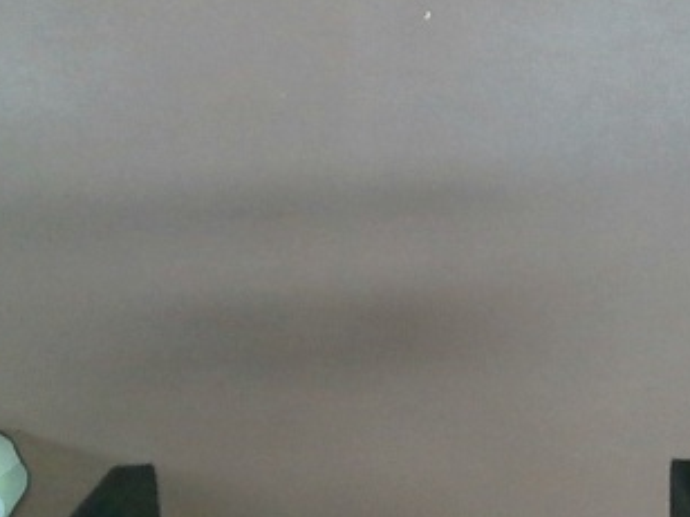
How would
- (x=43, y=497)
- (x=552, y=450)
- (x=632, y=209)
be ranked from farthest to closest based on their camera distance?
(x=43, y=497), (x=552, y=450), (x=632, y=209)

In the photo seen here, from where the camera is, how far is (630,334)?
543 mm

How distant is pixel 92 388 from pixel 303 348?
0.15 meters

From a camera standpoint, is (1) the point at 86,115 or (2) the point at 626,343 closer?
(2) the point at 626,343

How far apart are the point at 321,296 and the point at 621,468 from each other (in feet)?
0.74

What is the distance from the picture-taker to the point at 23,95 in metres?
0.61

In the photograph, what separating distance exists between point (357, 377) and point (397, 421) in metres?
0.04

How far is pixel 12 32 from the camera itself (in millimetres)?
602

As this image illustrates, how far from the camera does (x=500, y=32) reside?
1.742ft

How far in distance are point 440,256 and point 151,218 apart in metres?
0.20

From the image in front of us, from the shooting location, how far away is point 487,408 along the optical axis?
0.57m

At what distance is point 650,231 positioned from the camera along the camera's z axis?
0.53m

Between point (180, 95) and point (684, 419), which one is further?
point (180, 95)

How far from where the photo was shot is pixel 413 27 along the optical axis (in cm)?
54.3

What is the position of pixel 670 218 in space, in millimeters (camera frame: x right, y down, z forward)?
(205, -25, 526)

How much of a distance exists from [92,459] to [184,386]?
0.09m

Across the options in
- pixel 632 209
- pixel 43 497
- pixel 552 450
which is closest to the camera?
pixel 632 209

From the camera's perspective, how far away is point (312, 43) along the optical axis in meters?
0.56

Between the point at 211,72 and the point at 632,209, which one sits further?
the point at 211,72

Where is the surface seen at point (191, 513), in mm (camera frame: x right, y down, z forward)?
(-100, 171, 629)

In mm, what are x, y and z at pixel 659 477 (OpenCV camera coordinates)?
(204, 142, 555)

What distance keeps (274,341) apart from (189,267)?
7.5 cm

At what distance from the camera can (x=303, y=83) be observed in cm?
56.4
